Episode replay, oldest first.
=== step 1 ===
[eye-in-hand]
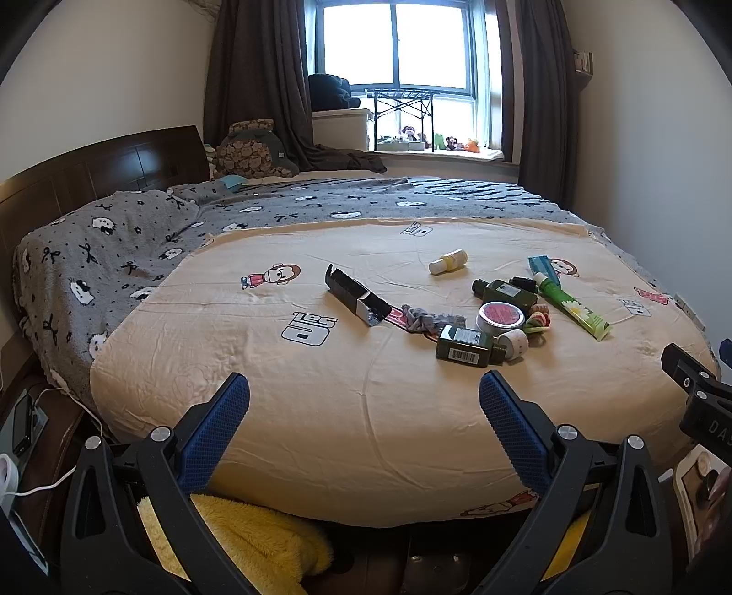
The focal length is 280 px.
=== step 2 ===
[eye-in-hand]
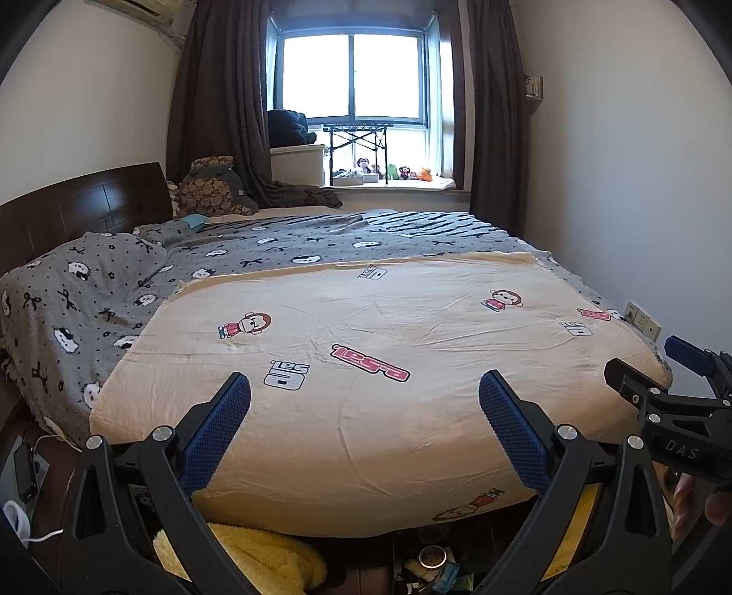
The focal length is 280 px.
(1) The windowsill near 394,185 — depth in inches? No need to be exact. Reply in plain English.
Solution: I'd say 75 in.
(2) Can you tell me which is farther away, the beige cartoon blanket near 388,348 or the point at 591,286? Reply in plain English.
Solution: Looks like the point at 591,286.
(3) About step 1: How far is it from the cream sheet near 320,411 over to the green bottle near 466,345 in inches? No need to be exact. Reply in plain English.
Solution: That's roughly 7 in.
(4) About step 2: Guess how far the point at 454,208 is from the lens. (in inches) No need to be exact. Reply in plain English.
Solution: Its depth is about 76 in.
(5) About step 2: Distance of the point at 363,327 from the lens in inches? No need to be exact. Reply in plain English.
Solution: That's 21 in.
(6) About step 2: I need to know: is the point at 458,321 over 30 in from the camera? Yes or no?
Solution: No
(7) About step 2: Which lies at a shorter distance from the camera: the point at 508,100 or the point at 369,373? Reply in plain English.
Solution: The point at 369,373, I think.
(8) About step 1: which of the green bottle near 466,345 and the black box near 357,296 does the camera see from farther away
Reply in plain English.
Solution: The black box is deeper.
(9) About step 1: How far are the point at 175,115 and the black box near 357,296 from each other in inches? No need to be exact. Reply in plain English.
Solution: Straight line: 69 in.
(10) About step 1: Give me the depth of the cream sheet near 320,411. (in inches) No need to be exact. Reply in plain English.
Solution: 11 in, roughly.
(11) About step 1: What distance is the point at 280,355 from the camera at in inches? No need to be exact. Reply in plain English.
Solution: Approximately 13 in.
